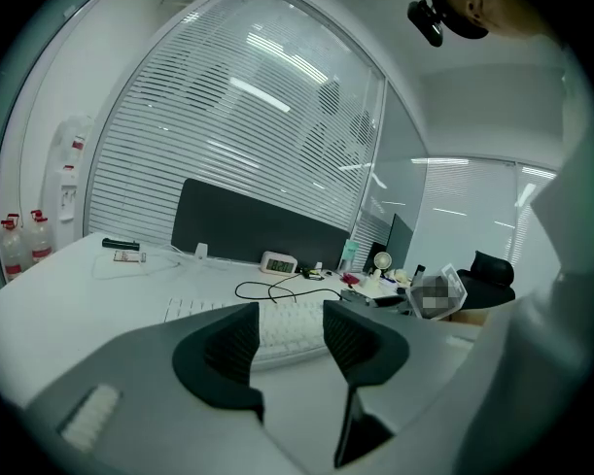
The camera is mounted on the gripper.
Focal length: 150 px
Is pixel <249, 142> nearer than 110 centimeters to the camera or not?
yes
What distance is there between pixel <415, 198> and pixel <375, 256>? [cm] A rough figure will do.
approx. 129 centimeters
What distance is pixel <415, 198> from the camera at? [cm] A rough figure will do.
approx. 140 centimeters
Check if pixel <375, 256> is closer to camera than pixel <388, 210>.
yes
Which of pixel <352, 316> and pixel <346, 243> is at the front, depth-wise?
pixel <352, 316>
